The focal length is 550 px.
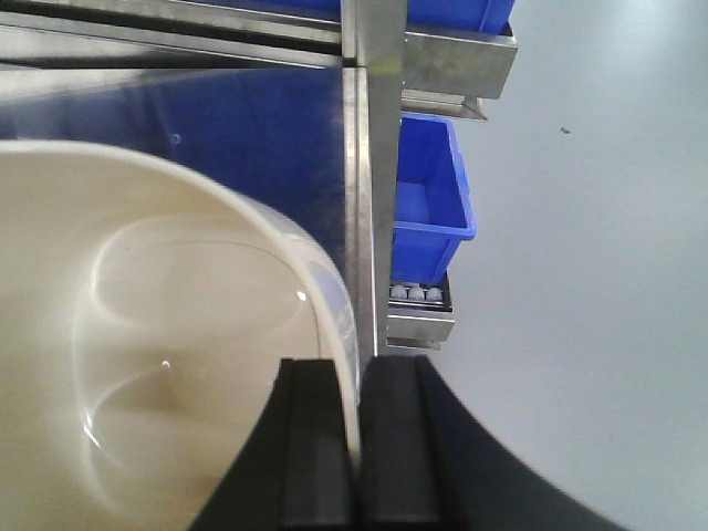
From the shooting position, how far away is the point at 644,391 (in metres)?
1.20

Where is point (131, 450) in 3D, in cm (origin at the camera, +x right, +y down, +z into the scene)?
(-7.1, 6.5, 17.6)

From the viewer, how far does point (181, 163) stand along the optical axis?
0.46 metres

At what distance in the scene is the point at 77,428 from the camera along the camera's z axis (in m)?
0.18

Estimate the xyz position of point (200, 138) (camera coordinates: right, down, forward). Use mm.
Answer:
(-133, -95, 479)

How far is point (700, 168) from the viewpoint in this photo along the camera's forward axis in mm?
1717

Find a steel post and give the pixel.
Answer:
(375, 166)

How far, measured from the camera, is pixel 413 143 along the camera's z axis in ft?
4.20

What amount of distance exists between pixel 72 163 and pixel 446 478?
11.1 centimetres

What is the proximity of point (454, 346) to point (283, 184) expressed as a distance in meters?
0.89

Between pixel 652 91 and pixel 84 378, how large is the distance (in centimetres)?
232.8

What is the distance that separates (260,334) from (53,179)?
0.252 feet

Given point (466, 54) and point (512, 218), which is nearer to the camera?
point (466, 54)

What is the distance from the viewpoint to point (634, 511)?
1056 millimetres

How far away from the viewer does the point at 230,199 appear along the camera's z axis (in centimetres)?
12.4

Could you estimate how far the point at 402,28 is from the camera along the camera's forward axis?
1.727 ft

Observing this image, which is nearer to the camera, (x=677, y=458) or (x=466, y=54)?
(x=466, y=54)
